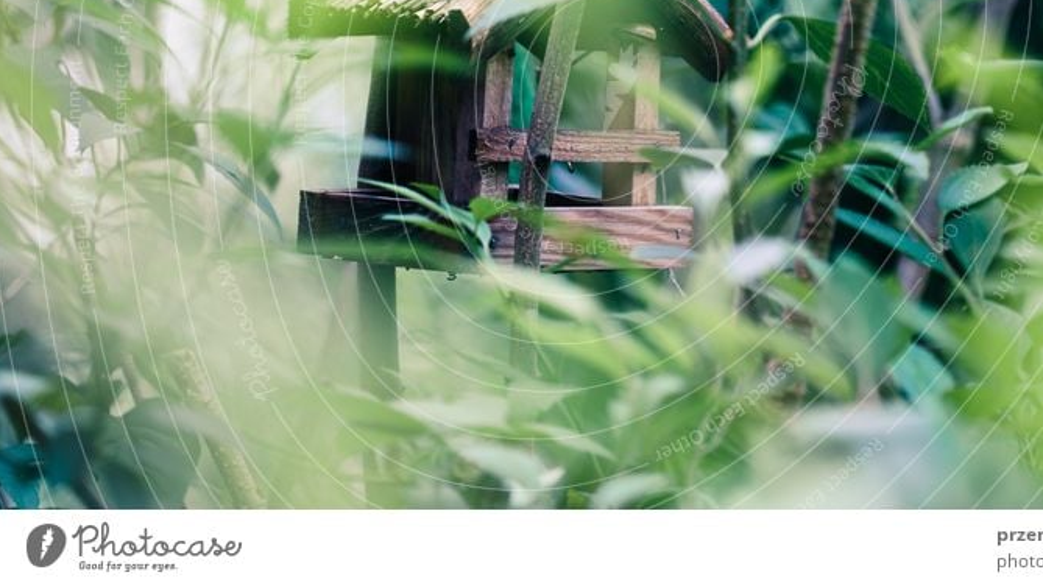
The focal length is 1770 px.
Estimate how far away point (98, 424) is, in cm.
138.8
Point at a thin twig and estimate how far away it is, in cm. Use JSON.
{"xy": [562, 55], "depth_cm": 117.6}
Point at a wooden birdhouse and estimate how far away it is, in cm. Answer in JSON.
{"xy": [477, 103], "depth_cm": 121.8}
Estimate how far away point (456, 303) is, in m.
1.452
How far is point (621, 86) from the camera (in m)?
1.325
